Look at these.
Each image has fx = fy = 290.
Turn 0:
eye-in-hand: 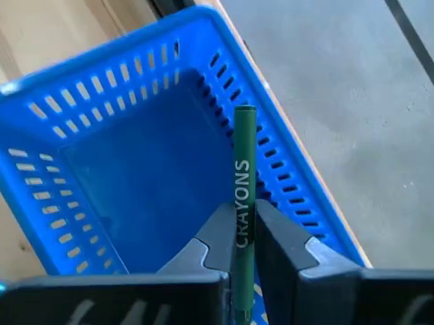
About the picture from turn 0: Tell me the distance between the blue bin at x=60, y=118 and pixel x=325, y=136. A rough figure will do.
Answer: 1.09 metres
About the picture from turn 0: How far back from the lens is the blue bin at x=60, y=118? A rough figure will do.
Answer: 0.14 metres
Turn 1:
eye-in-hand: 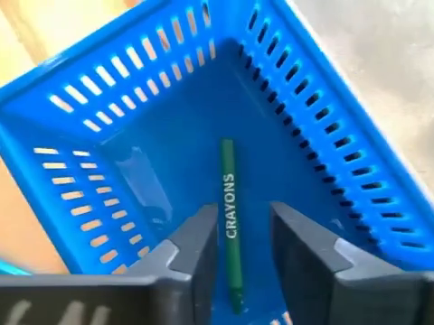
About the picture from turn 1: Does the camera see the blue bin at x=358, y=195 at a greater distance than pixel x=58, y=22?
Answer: no
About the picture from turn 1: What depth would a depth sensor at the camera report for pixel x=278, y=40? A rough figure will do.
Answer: 0.12 metres
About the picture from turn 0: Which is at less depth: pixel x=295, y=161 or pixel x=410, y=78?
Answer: pixel x=295, y=161
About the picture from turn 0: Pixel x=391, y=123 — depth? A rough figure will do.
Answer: 1.18 metres
